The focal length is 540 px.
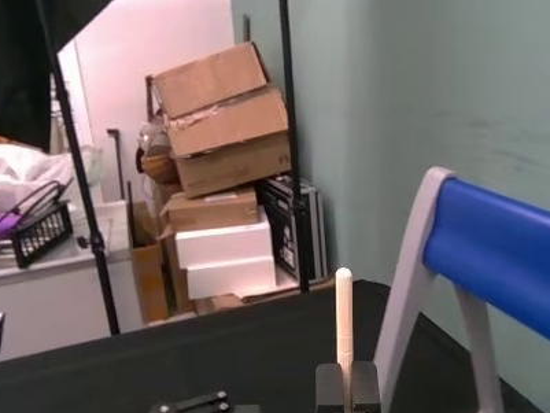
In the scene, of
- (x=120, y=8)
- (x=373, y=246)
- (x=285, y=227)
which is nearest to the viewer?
(x=373, y=246)

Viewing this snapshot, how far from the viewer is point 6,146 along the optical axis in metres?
1.460

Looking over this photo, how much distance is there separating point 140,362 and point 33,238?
684mm

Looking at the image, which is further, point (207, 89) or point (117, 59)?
point (117, 59)

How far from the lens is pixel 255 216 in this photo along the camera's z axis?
1.800 m

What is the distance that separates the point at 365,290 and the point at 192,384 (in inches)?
12.05

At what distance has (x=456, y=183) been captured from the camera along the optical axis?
1.277ft

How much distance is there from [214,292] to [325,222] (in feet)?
1.426

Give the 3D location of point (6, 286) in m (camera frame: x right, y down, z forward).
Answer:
(-0.572, 0.169, 1.199)

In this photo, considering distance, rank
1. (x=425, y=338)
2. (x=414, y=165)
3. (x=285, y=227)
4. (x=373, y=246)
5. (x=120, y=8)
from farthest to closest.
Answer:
(x=120, y=8)
(x=285, y=227)
(x=373, y=246)
(x=414, y=165)
(x=425, y=338)

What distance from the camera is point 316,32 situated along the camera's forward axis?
1.624 meters

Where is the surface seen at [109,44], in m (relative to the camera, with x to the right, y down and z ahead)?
(-0.754, -0.740, 2.485)

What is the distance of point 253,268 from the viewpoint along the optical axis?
1786mm

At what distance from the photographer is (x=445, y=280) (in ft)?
3.960

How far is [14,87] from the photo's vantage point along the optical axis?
3.443 feet

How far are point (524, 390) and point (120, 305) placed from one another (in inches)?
34.83

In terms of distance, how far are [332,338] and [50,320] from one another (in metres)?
0.788

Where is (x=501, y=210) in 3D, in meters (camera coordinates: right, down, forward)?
(0.147, 0.003, 0.342)

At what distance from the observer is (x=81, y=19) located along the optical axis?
1112 millimetres

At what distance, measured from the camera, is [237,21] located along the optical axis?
2.496 meters

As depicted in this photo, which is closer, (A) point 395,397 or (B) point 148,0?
(A) point 395,397

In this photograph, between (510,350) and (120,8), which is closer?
(510,350)

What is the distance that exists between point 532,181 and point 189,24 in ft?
6.755
